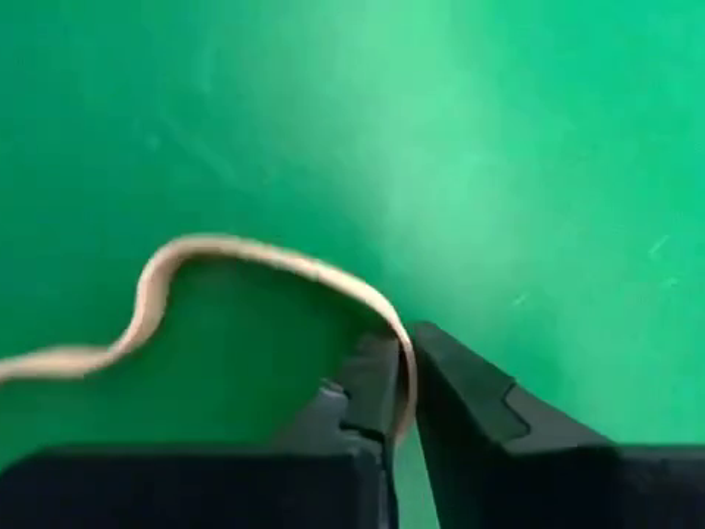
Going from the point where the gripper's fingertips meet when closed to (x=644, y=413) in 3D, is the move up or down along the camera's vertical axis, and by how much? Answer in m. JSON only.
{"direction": "down", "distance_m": 0.019}

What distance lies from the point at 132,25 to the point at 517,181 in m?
0.09

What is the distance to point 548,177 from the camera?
0.11 meters

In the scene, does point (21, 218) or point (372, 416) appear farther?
point (21, 218)

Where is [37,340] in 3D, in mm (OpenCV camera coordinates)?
(-69, 17, 106)

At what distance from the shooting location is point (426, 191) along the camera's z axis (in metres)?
0.11

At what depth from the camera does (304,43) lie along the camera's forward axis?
0.352 feet

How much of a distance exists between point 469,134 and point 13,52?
101 mm

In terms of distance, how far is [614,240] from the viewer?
0.11 m

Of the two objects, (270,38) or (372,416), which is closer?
(372,416)

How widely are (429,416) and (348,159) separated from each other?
0.190 feet

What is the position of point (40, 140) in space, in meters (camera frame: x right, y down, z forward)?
(-0.067, -0.027, 0.104)

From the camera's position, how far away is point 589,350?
4.50 inches

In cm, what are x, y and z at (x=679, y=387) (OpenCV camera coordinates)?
(8.2, 3.1, 11.6)

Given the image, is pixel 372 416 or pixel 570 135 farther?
pixel 570 135

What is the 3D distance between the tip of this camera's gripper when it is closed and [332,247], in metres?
0.03

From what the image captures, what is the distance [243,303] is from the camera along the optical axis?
4.25 inches

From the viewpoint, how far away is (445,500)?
86 millimetres

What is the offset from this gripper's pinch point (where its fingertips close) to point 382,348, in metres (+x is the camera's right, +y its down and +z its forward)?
(-0.008, -0.003, -0.024)

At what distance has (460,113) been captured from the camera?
110 mm

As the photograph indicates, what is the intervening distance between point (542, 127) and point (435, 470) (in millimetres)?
80

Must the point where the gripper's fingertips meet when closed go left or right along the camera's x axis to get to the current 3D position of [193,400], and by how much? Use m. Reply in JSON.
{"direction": "left", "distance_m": 0.049}

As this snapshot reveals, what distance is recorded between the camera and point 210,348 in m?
0.11

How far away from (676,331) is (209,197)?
117mm

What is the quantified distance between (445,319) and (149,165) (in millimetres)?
75
